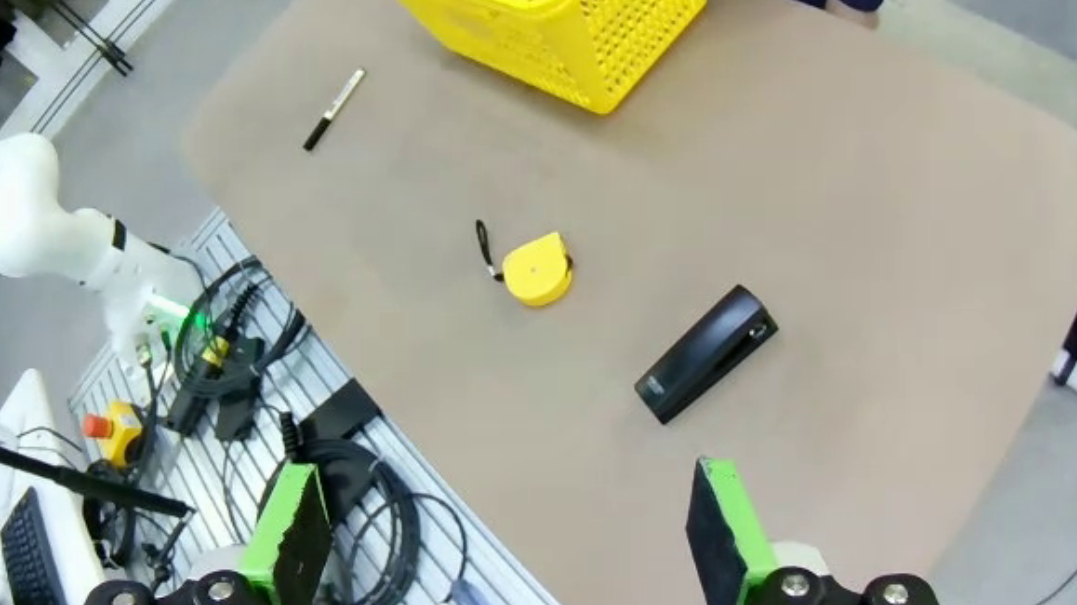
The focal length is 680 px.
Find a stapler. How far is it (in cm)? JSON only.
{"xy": [735, 324], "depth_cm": 46.7}
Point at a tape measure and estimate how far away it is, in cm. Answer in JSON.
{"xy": [538, 268], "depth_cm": 59.3}
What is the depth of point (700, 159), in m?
0.602
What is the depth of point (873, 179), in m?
0.517
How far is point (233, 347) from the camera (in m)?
0.942
